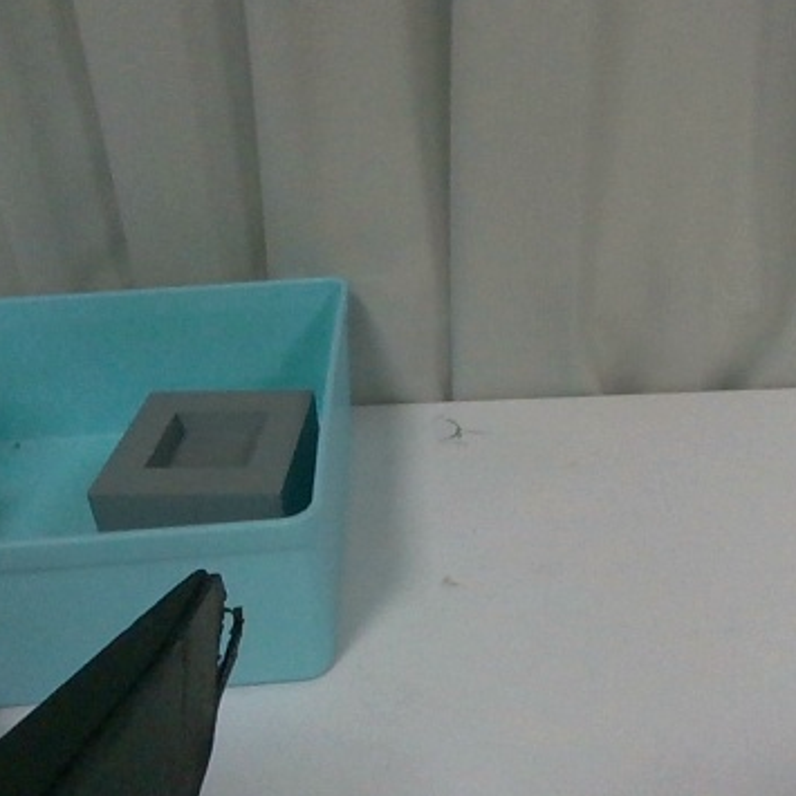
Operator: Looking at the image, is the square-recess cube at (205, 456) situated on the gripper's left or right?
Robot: left
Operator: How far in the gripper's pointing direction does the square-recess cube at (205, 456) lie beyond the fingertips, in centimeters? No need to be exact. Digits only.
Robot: 30
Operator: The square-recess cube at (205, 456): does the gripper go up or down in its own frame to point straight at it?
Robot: down
